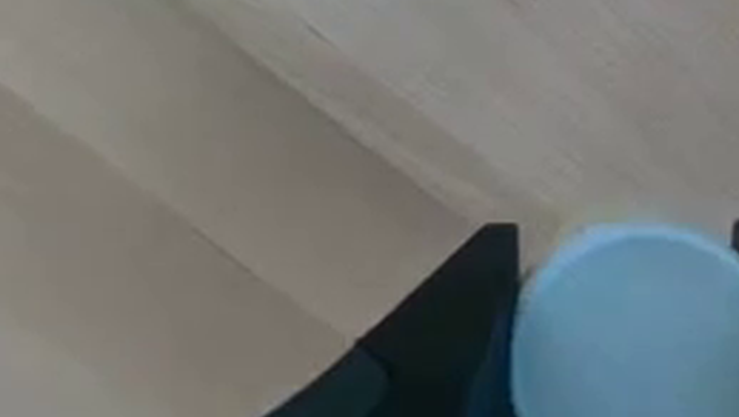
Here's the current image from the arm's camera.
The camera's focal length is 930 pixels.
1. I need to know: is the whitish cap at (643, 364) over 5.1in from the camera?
no
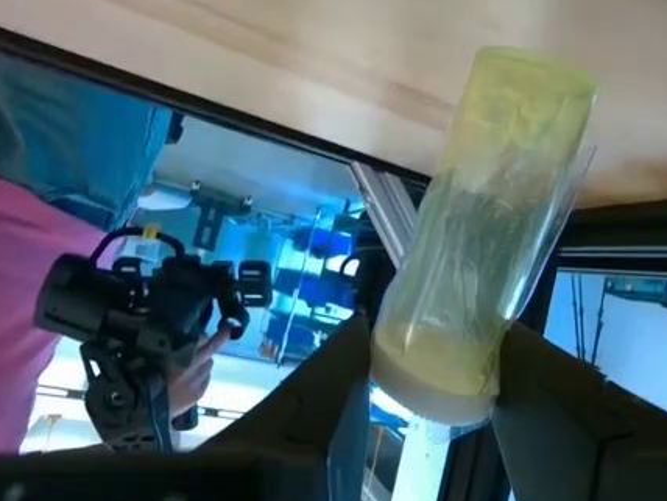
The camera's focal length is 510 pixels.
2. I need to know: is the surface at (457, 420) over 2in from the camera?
yes
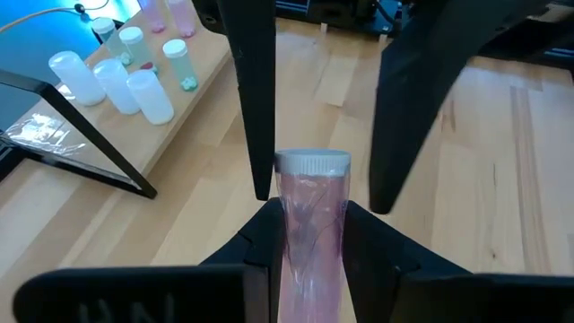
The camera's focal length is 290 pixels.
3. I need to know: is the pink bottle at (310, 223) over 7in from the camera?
no
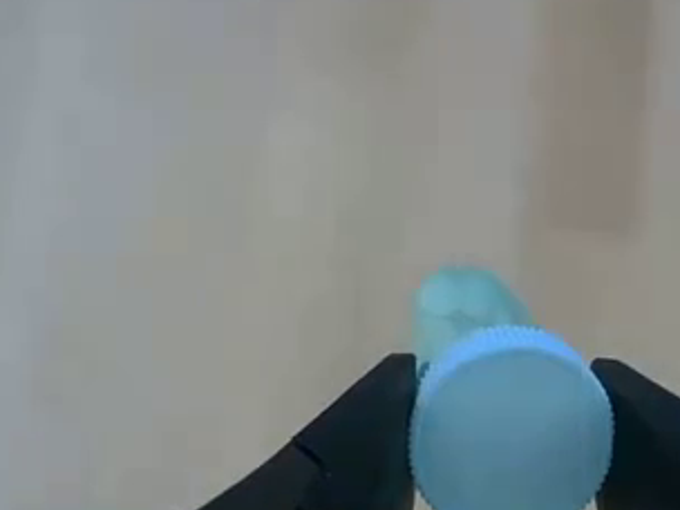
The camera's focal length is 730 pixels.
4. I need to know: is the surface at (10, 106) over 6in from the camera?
yes
